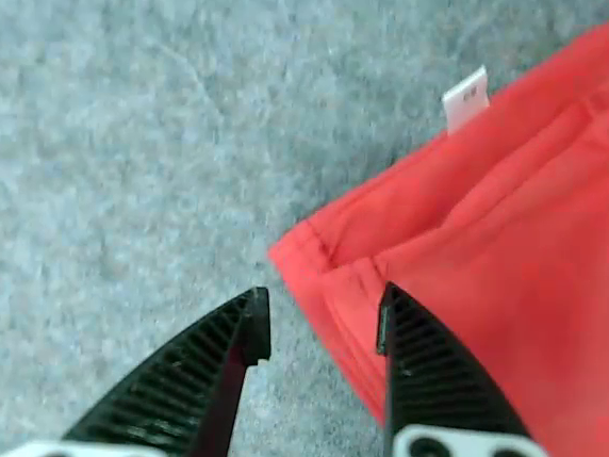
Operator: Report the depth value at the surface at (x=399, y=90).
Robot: 15.0cm
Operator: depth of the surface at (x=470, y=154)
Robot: 14.9cm
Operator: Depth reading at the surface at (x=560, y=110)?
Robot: 14.7cm
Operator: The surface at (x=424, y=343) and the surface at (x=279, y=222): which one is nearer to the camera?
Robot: the surface at (x=424, y=343)
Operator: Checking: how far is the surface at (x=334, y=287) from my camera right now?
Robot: 15.2cm
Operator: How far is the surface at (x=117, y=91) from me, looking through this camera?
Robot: 14.4cm
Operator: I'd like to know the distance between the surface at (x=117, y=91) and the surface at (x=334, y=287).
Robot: 8.9cm
